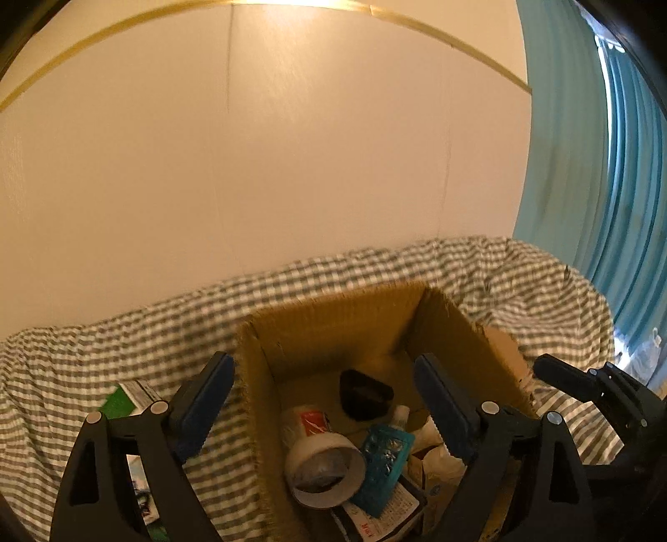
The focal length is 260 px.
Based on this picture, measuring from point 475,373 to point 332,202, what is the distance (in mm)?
285

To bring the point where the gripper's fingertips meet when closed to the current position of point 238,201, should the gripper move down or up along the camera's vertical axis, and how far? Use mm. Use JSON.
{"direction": "up", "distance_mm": 140}

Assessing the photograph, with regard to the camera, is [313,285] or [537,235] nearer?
[313,285]

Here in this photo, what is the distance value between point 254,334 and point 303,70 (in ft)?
1.020

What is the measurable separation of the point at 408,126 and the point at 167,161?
33.8cm

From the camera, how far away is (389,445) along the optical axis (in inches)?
7.81

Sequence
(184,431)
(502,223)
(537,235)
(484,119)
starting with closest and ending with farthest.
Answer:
(184,431), (484,119), (502,223), (537,235)

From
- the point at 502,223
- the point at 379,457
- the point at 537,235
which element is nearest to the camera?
the point at 379,457

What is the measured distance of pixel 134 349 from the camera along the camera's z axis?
0.872 feet

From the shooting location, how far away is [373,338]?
294 millimetres

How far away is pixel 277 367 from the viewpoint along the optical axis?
27.9 centimetres

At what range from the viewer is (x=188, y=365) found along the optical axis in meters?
0.275

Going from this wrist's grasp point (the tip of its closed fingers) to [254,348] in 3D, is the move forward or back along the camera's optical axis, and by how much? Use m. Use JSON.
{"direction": "forward", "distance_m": 0.103}

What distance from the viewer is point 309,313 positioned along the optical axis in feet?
0.793

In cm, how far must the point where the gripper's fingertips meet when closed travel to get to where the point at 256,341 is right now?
13.1

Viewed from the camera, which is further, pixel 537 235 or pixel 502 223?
pixel 537 235

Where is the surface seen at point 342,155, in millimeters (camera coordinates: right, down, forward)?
(23, -173, 318)

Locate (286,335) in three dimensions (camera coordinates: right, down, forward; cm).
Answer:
(-3.9, 5.3, 25.2)

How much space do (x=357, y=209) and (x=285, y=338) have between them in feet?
0.730

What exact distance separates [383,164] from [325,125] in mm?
106

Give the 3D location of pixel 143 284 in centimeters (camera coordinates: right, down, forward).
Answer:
(-26.9, 0.1, 31.0)

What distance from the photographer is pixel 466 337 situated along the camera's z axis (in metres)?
0.227

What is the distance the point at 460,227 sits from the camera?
1.510 ft

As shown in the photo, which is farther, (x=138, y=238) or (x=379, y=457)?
(x=138, y=238)

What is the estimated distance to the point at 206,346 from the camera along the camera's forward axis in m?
0.286

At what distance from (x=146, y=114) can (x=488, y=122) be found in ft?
1.819

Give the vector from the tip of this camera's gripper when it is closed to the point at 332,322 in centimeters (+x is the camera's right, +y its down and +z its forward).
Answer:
(0.8, 0.4, 12.7)
